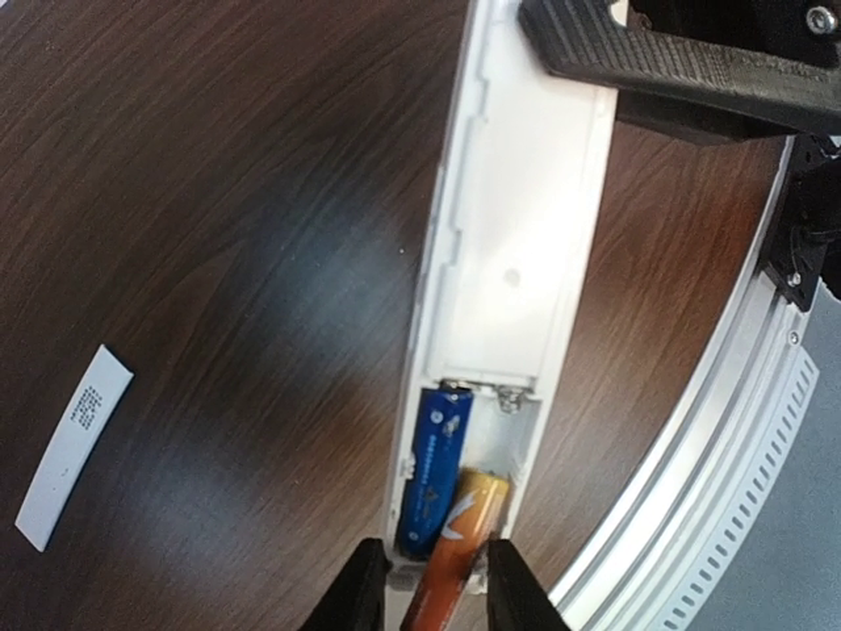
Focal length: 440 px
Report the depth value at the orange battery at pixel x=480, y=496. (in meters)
approx. 0.088 metres
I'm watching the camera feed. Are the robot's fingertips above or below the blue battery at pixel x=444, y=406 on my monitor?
below
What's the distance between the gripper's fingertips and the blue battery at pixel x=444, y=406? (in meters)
approx. 0.040 metres
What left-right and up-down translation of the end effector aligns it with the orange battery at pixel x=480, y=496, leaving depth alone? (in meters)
right by 0.009 metres, then up by 0.018 metres
